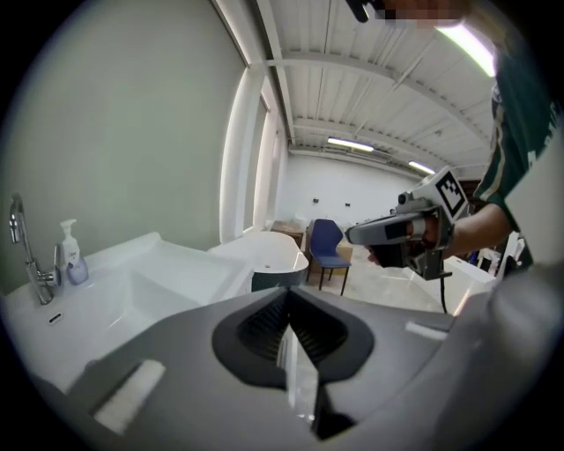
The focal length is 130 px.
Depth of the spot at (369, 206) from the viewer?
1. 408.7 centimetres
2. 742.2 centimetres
1

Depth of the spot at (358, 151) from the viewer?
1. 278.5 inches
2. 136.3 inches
2

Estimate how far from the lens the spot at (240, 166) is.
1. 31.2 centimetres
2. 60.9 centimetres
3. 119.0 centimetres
3

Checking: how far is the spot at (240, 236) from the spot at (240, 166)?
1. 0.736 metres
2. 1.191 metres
1

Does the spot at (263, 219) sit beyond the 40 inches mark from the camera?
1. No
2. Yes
2

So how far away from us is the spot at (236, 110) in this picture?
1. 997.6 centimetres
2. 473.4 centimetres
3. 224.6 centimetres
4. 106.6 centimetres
4

